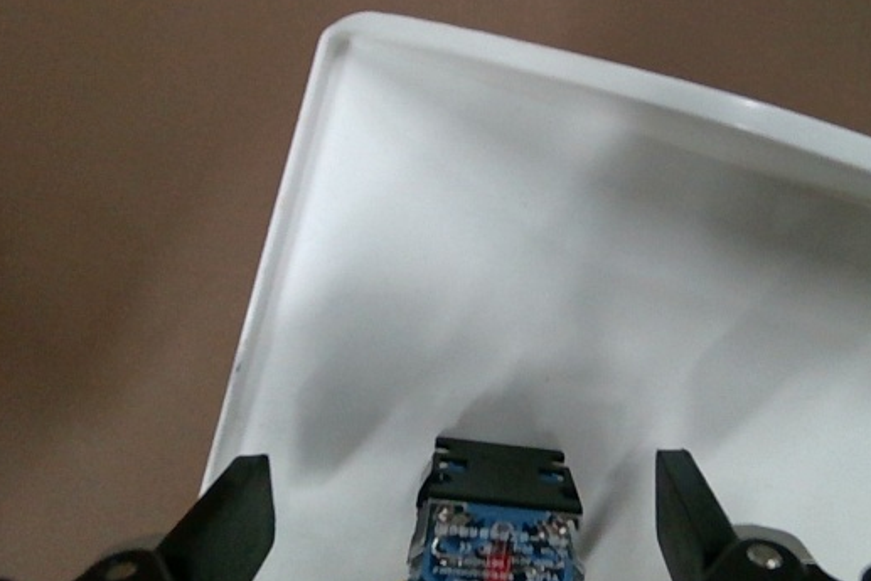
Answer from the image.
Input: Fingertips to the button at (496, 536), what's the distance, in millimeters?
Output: 19 mm
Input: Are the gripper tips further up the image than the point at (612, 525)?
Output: yes
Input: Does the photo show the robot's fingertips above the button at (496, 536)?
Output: yes
